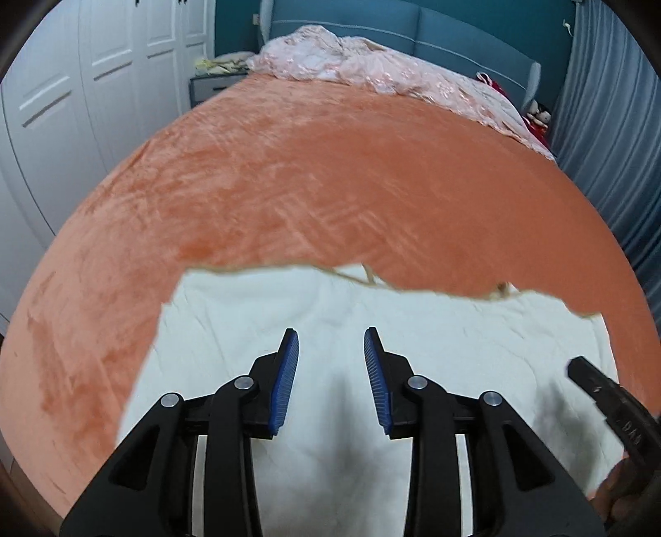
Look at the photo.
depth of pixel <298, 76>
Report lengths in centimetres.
Depth: 89.3 centimetres.
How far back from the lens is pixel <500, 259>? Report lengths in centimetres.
It's 32.0 centimetres away.
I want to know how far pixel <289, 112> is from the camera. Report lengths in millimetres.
About 580 millimetres.
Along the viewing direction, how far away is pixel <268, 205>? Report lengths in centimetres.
It's roughly 32.5 centimetres from the lens.
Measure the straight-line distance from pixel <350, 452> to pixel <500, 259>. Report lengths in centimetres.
Roughly 33.1 centimetres.
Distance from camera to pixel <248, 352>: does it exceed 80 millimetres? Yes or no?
Yes
